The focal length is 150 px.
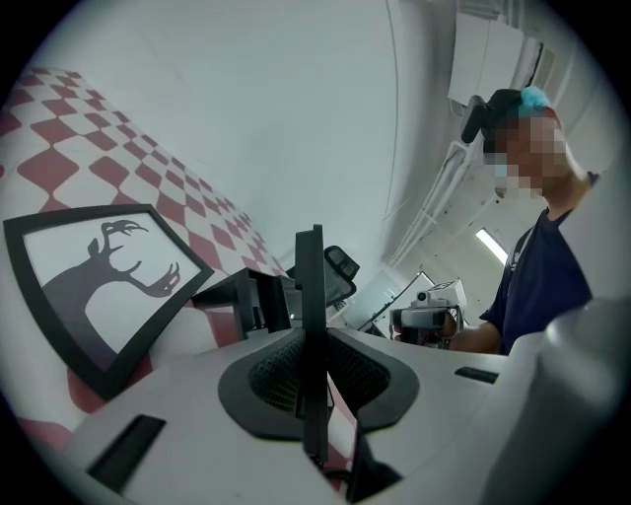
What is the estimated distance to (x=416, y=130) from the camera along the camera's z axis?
1.112m

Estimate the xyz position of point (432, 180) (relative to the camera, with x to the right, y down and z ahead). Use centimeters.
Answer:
(251.8, -157.4, 248.7)

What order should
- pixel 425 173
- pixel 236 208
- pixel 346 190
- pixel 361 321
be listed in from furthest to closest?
1. pixel 361 321
2. pixel 425 173
3. pixel 346 190
4. pixel 236 208

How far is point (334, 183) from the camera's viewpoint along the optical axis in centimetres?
105.4

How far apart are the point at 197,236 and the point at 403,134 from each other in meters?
1.749

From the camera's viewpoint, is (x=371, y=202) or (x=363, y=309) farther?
(x=363, y=309)

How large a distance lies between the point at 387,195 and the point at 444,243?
2.996 meters

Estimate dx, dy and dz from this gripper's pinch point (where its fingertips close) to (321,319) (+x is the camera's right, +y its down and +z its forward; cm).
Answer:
(-0.2, -0.8, -1.2)

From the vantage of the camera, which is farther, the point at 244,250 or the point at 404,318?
the point at 244,250

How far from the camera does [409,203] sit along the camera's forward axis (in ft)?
8.427

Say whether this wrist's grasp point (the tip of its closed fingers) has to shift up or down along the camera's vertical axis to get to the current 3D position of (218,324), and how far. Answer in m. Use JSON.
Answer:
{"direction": "down", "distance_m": 0.033}

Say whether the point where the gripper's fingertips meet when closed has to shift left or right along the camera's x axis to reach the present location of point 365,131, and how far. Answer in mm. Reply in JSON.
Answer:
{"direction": "right", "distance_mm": 349}

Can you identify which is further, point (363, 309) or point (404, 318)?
point (363, 309)

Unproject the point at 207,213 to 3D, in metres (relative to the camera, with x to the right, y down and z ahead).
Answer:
(-0.291, -0.111, 0.351)

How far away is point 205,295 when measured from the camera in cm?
14.0

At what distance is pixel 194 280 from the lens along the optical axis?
157 mm

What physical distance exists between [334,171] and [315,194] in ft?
0.701

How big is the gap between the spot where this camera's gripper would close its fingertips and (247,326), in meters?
0.061

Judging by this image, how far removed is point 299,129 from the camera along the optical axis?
2.000 ft

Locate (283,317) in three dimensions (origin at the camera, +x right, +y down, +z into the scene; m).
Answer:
(-0.031, 0.064, 0.143)

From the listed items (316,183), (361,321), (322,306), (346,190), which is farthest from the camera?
(361,321)

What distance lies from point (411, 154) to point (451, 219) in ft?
7.900

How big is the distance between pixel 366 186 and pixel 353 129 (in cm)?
63.8

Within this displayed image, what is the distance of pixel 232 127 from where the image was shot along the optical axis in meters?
0.437

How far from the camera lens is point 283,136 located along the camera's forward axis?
1.947ft

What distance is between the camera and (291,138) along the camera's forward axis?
0.623m

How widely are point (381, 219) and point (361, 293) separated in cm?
357.1
